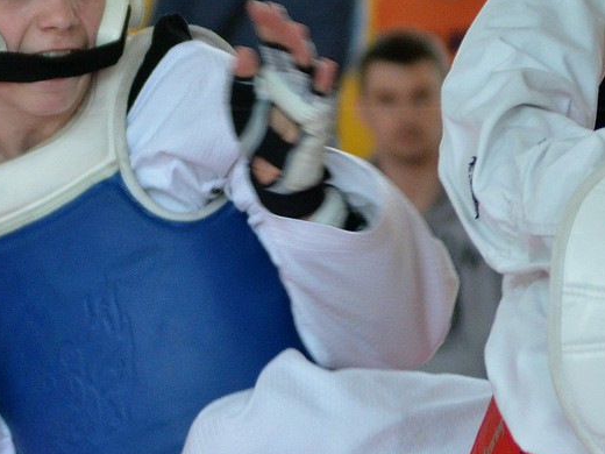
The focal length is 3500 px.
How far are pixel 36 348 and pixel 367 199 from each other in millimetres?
507

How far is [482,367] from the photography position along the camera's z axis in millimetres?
6180

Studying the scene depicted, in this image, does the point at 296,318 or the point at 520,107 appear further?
the point at 296,318

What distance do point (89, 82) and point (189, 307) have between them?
16.4 inches

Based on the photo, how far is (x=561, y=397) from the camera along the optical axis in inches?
140

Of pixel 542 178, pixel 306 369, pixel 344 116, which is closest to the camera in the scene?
pixel 542 178

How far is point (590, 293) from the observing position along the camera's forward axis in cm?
351

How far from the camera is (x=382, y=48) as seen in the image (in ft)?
25.9

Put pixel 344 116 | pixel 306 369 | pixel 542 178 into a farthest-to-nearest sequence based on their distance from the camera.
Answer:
pixel 344 116 > pixel 306 369 > pixel 542 178

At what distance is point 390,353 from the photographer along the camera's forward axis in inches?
189

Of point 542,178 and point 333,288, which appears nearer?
point 542,178

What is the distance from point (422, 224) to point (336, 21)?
10.8 ft

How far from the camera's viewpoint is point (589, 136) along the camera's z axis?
3.75 m

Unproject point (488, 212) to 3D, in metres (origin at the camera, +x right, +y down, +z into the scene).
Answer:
(0.20, -0.02, 3.84)

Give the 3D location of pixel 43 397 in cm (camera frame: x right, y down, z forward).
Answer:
(-35, 23, 476)

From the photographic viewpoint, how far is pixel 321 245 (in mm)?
4482

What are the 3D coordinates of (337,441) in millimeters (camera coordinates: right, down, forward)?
(44, 264, 4310)

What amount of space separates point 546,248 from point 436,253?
3.72 feet

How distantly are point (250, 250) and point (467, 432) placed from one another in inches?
15.4

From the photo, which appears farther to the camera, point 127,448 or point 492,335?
point 127,448

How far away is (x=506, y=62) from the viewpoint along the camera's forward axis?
12.7 feet

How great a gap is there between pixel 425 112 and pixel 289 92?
3.20 metres

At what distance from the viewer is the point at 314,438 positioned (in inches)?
170
